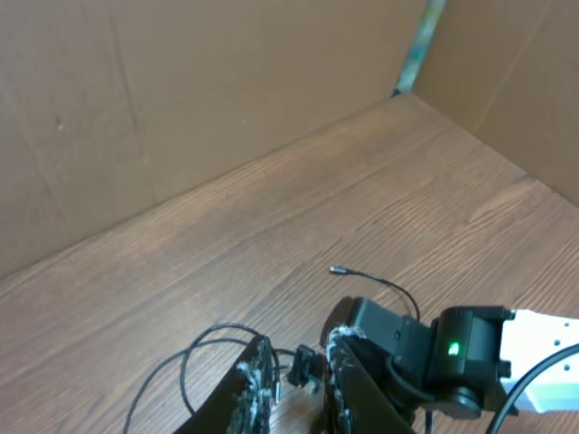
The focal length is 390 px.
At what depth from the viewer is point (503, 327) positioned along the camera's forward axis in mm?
301

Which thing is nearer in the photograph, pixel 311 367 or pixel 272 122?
pixel 311 367

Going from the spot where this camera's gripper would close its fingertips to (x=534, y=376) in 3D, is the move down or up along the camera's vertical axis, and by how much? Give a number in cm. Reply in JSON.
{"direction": "down", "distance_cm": 7.9}

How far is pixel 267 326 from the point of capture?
61.3 cm

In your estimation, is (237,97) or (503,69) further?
(503,69)

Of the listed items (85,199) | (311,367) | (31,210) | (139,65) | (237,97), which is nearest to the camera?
(311,367)

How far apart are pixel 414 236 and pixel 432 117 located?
0.410 metres

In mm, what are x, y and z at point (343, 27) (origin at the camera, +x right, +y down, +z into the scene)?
(103, -363, 744)

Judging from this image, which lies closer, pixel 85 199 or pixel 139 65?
pixel 139 65

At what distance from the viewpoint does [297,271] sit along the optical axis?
2.229 ft

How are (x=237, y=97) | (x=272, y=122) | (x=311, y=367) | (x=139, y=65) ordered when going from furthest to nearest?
(x=272, y=122) > (x=237, y=97) > (x=139, y=65) > (x=311, y=367)

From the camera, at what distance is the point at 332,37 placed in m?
0.747

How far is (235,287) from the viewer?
650 mm

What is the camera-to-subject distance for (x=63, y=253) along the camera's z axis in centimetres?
65.8

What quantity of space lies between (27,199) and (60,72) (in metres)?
0.196

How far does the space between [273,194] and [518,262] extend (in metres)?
0.494

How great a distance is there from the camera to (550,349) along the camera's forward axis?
272 mm

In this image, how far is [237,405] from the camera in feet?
0.204

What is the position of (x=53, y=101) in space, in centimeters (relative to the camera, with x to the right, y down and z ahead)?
(-29.7, -14.5, 50.2)

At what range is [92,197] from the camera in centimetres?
63.5

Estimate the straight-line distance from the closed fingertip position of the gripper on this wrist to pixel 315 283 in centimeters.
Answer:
57.9

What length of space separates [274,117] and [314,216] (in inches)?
8.50

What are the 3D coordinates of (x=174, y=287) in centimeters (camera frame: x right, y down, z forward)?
(-18.5, 11.4, 63.9)

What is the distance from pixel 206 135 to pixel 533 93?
2.274ft

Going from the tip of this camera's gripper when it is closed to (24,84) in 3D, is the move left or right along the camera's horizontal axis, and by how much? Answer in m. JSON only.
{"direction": "left", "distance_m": 0.314}

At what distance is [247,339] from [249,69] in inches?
17.40

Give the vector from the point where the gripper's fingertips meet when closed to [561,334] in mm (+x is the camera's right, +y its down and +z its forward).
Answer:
(195, 52, 180)
